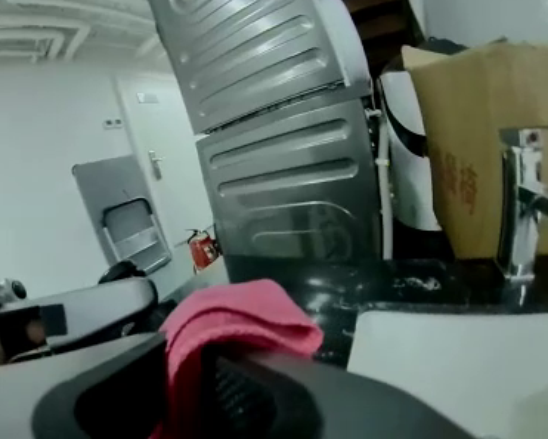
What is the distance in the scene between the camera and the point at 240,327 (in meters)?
0.087

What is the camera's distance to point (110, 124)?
1.664m

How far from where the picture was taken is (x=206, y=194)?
9.147 feet

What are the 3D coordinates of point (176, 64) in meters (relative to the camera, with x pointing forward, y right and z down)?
(0.600, -0.276, -0.519)

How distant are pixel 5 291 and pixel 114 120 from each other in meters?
2.357

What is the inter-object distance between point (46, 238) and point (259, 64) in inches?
71.64

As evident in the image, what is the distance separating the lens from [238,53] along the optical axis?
1.786 feet

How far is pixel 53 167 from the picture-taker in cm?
116.8

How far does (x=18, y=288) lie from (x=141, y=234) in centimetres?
187.0

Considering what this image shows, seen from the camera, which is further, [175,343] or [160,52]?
[160,52]

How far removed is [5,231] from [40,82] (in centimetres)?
136.7

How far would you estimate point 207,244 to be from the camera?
1.074 m

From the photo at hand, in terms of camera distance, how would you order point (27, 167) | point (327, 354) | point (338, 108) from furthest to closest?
point (27, 167) → point (338, 108) → point (327, 354)

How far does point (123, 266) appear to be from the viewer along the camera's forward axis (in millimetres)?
131

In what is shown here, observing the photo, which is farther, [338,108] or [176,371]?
[338,108]

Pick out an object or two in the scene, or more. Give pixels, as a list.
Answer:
- faucet (532, 206)

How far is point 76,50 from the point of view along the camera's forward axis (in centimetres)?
123.0

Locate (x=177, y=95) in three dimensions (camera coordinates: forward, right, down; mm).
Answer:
(2521, -1134, -1662)
